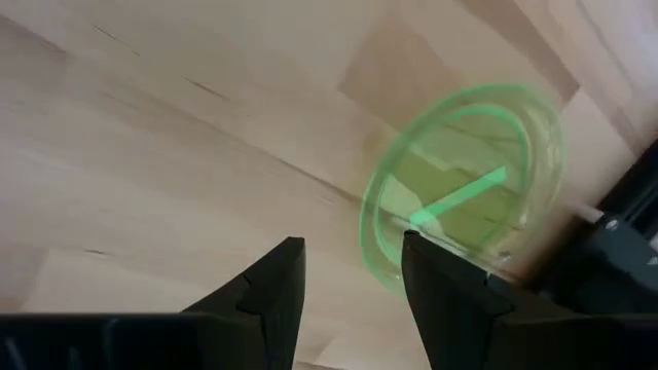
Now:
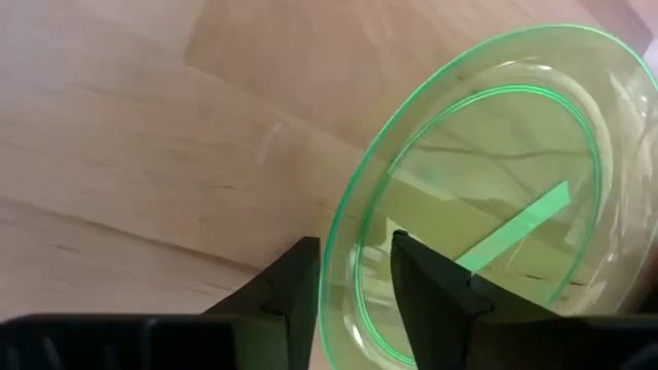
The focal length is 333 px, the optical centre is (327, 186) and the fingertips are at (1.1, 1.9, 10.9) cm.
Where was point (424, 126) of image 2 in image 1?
[435, 126]
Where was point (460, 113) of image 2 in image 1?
[458, 118]
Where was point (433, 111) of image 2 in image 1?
[444, 116]
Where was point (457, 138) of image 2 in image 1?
[456, 129]
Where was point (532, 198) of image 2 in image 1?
[488, 170]
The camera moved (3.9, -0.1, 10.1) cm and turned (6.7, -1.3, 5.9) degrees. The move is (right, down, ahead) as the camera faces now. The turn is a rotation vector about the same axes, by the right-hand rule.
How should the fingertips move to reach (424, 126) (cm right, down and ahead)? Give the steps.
Same point in image 1: (435, 126)
Lens distortion: small
With the camera's turn undone = (435, 126) rotated by (-6.7, 1.3, -5.9) degrees = (437, 154)
Parallax in y = 154 - 126 = 28 px
Pixels from centre = 154 - 186 = -32 px
Depth = (focal length * move down - pixels from centre * move ahead) / parallax = (333 * (-0.1) - (-32) * 10.1) / 28 = (-33.3 - (-323.2)) / 28 = 289.9 / 28 = 10.4 cm
Right of the camera = (x - centre x) * depth / focal length = (424 - 327) * 10.4 / 333 = 3.0 cm
Down from the camera = (y - centre y) * depth / focal length = (126 - 186) * 10.4 / 333 = -1.9 cm
Offset = (right, down, depth) - fingertips = (3.0, -1.9, 10.4) - (1.1, 1.9, 10.9) = (1.9, -3.8, -0.5) cm
Between the fingers? no
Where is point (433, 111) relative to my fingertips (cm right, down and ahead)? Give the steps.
Same point in image 1: (444, 116)
Lens distortion: small
With the camera's turn undone = (444, 116) rotated by (-6.7, 1.3, -5.9) degrees = (444, 144)
Parallax in y = 144 - 111 = 33 px
Pixels from centre = 144 - 186 = -42 px
Depth = (focal length * move down - pixels from centre * move ahead) / parallax = (333 * (-0.1) - (-42) * 10.1) / 33 = (-33.3 - (-424.2)) / 33 = 390.9 / 33 = 11.8 cm
Right of the camera = (x - centre x) * depth / focal length = (433 - 327) * 11.8 / 333 = 3.8 cm
Down from the camera = (y - centre y) * depth / focal length = (111 - 186) * 11.8 / 333 = -2.7 cm
Offset = (right, down, depth) - fingertips = (3.8, -2.7, 11.8) - (1.1, 1.9, 10.9) = (2.7, -4.6, 0.9) cm
Between the fingers? no
